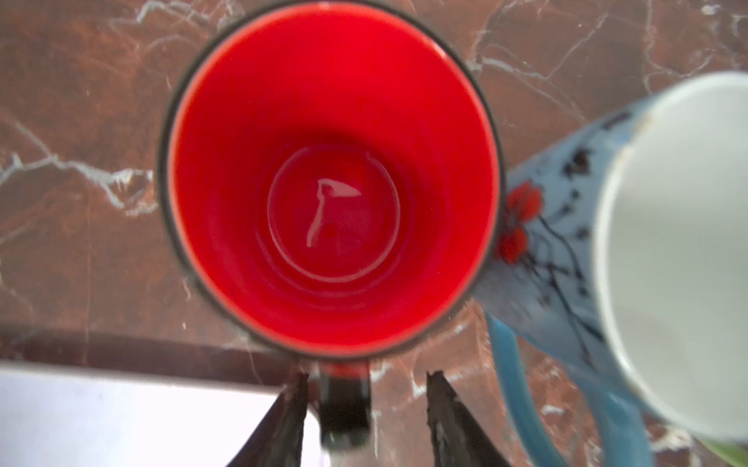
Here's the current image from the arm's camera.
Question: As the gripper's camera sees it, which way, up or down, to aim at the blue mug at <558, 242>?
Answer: up

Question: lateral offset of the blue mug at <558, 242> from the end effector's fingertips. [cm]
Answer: right by 5.0 cm

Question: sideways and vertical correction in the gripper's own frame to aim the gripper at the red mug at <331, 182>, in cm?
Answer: left by 1.6 cm; up by 4.7 cm

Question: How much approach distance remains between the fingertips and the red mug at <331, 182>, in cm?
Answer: 7.9 cm

